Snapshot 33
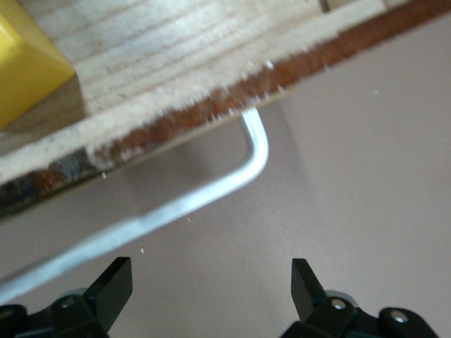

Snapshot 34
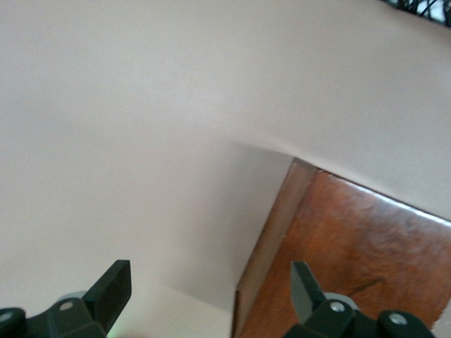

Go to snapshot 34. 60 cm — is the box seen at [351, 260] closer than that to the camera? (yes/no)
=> Yes
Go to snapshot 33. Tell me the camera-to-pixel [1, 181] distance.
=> Close to 8.9 cm.
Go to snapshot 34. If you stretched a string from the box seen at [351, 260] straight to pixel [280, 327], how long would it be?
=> 15.3 cm or so.
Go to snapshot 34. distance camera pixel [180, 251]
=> Somewhere near 64.8 cm.
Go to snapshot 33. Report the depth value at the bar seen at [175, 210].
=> The depth is 13.1 cm.
